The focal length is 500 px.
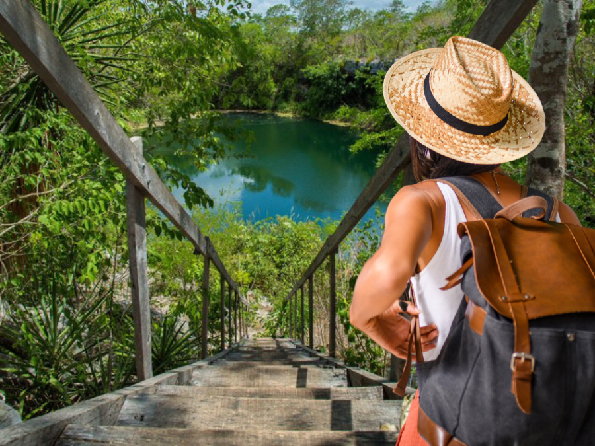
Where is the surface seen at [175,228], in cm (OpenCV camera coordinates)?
(-80, 3, 322)

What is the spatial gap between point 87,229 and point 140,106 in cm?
351

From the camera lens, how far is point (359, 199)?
211cm

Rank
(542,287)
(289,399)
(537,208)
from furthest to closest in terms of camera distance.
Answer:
(289,399) > (537,208) > (542,287)

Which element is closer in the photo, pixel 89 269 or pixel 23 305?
pixel 89 269

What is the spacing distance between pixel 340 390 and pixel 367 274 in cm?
130

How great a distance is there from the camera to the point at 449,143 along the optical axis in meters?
0.92

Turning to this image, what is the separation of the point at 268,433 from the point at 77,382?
212 cm

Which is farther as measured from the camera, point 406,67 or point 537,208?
point 406,67

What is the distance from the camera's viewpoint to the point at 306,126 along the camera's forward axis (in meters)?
32.6

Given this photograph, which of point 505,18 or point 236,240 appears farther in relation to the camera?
point 236,240

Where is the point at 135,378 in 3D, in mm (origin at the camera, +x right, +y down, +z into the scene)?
(-993, 957, 3027)

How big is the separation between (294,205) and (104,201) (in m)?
15.1

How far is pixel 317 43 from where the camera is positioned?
40.1 meters

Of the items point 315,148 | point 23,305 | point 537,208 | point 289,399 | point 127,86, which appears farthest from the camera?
point 315,148

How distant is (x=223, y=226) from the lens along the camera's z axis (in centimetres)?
1071

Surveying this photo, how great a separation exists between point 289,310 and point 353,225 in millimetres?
5208

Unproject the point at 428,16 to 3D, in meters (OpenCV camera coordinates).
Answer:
(7.25, -11.50, 28.34)

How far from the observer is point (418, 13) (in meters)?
24.0

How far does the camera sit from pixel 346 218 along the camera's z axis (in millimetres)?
2343

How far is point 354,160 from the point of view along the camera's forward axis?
23.1 m

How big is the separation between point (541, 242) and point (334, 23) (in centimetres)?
5014

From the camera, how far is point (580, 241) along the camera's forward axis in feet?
2.49
